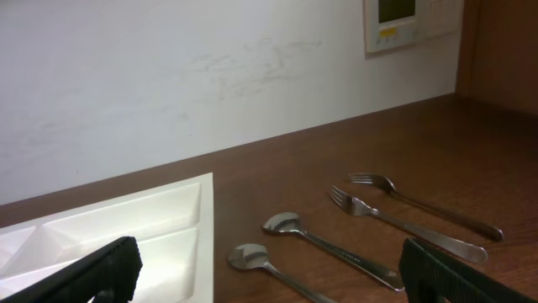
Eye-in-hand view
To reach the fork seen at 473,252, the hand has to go right.
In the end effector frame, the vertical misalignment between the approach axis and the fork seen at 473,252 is 5.4 in down.
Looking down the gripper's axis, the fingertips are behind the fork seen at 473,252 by 5.4 in.
